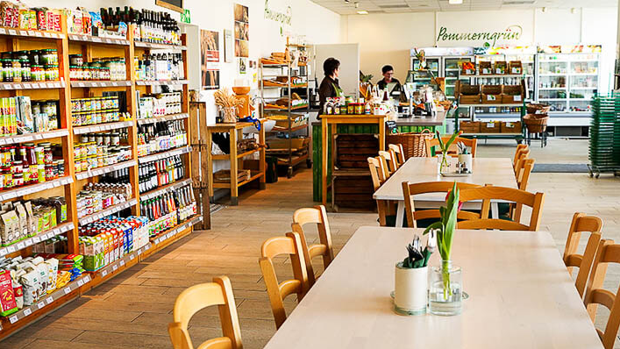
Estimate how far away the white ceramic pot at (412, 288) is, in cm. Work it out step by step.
Edges: (402, 262), (399, 313)
Physical span ≈ 15.5 cm
Apparent span = √((402 - 399)² + (313 - 262)²) = 51 px
Focal length ≈ 800 px
Distance = focal length · physical span / apparent span = 800 · 15.5 / 51 = 243.1 cm
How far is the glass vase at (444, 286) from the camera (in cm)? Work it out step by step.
Edges: (447, 264), (447, 315)
Physical span ≈ 15.4 cm
Apparent span = 315 - 264 = 51 px
Distance = focal length · physical span / apparent span = 800 · 15.4 / 51 = 241.6 cm
